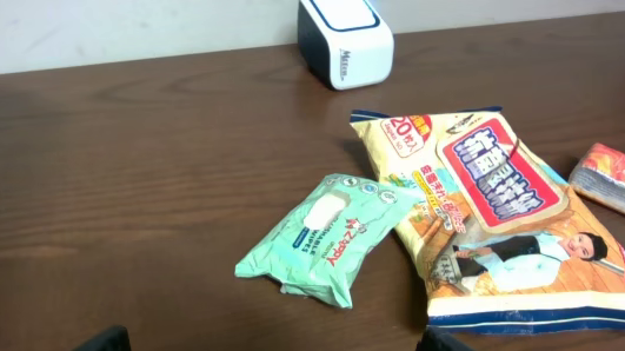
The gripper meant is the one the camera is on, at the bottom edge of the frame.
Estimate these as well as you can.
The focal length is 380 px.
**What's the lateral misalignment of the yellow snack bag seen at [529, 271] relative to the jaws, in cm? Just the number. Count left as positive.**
-14.1

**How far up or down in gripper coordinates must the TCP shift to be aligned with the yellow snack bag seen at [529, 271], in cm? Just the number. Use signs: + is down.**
4.8

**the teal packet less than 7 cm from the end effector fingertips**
Nope

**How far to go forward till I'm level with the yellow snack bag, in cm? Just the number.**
10.1

